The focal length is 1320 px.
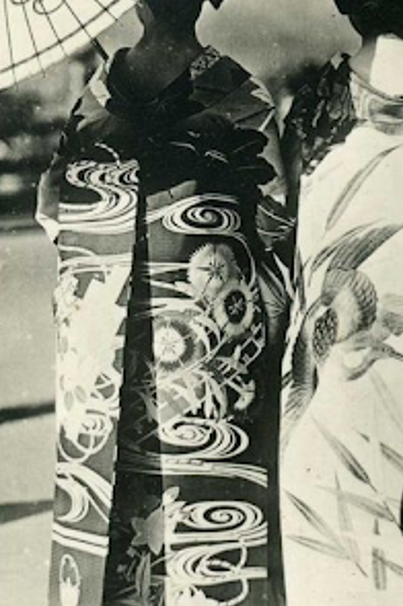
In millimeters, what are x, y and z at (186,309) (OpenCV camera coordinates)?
(-30, 12, 2562)

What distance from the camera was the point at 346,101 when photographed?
8.39ft

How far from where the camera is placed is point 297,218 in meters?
2.58

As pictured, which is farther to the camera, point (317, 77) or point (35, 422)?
point (35, 422)

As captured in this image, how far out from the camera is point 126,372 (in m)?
2.60

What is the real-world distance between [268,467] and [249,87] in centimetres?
76

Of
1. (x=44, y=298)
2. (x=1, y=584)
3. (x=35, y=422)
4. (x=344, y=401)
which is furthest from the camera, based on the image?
(x=44, y=298)

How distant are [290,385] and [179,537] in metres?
0.37

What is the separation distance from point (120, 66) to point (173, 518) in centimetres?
90

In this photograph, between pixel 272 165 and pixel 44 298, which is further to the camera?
pixel 44 298

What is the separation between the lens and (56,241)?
2.66 m

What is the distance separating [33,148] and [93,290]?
71.6 inches

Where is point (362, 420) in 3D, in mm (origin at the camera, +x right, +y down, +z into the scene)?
(308, 224, 2513)

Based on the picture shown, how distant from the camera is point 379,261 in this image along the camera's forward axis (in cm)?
249

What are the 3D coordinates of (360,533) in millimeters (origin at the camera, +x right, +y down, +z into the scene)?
(306, 442, 2535)

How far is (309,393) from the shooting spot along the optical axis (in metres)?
2.54

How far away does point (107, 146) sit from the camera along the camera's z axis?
8.53 feet

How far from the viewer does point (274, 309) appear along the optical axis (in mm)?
2613

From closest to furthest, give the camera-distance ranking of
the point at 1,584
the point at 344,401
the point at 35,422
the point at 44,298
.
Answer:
1. the point at 344,401
2. the point at 1,584
3. the point at 35,422
4. the point at 44,298

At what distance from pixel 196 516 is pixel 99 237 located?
1.89 ft

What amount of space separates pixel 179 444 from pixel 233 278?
0.34m

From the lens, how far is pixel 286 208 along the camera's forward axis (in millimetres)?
2586

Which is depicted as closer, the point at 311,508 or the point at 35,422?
the point at 311,508
